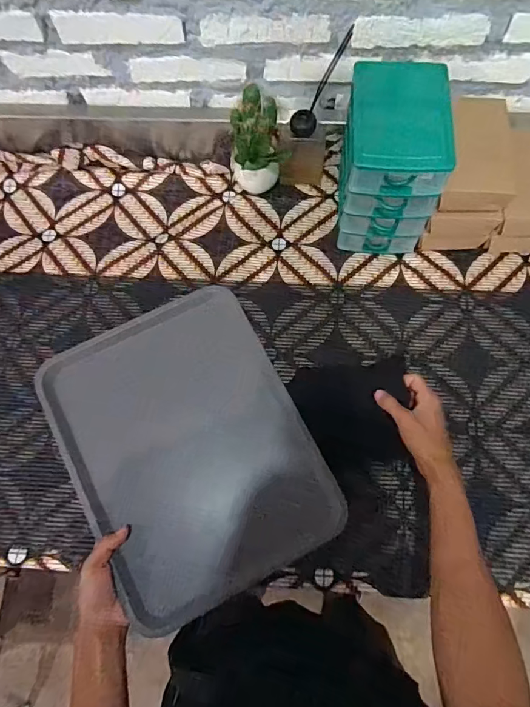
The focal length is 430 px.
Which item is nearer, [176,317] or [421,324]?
[176,317]

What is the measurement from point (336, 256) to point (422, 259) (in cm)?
15.0

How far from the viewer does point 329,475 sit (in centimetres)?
54.7

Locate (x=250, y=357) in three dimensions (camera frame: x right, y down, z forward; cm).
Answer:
(-2.0, 0.5, 58.3)

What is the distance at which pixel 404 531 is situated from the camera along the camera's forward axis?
60.2 cm

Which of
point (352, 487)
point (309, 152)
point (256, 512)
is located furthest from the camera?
point (309, 152)

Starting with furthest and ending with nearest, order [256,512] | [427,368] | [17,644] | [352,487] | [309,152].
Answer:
[17,644], [309,152], [427,368], [352,487], [256,512]

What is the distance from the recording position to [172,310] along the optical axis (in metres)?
0.600

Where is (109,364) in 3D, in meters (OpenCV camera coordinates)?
(-0.203, 0.015, 0.571)

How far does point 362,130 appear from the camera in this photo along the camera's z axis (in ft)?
1.933

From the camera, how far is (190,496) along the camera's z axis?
549mm

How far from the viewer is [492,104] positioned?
66.6 centimetres

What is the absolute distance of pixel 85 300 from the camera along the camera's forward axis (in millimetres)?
756

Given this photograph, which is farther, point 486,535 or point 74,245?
point 74,245

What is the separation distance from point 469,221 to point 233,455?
516 millimetres

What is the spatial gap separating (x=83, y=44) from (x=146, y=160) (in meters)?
0.193

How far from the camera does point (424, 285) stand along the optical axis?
2.417 feet

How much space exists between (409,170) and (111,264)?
516 mm

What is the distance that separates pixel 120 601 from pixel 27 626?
119.1cm

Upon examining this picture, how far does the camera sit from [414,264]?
0.754m

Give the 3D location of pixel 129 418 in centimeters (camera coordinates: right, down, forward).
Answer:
(-17.4, 8.3, 56.2)

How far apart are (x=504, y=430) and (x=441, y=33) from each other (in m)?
0.587

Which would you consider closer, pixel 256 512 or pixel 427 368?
pixel 256 512
